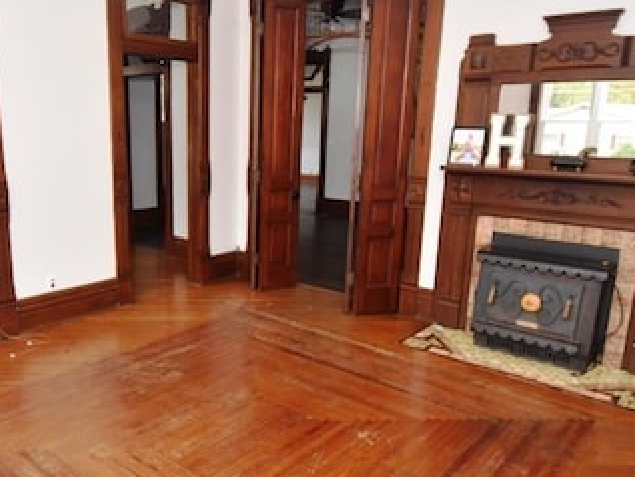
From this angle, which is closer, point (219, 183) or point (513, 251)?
point (513, 251)

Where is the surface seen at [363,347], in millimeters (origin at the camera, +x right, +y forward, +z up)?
(284, 3925, -752)

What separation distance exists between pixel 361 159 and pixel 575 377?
2013 millimetres

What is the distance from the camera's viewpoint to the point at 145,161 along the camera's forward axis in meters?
7.11

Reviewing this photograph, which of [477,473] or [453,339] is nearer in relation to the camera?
[477,473]

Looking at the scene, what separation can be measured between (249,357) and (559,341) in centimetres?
193

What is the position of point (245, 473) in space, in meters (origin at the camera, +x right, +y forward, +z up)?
(-0.33, 2.40, -1.03)

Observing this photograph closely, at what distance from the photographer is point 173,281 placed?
5.20 m

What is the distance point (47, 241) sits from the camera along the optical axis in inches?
152

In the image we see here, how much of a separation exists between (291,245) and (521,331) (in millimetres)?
2121

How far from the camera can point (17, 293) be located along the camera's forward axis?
370 centimetres

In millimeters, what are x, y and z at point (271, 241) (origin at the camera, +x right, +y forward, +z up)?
(-447, 5069, -32)

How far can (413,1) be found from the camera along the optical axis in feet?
14.0

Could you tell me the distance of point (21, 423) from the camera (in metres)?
2.59

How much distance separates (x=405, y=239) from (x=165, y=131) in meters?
2.80

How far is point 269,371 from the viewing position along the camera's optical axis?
11.2 feet

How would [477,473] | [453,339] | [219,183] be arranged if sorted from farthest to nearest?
[219,183], [453,339], [477,473]

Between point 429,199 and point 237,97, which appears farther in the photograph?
point 237,97

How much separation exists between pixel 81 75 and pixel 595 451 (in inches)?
153

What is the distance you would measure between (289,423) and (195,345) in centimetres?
116

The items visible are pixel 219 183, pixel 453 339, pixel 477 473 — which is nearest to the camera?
pixel 477 473

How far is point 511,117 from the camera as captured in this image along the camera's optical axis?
403 cm

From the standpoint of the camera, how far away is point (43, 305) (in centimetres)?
387
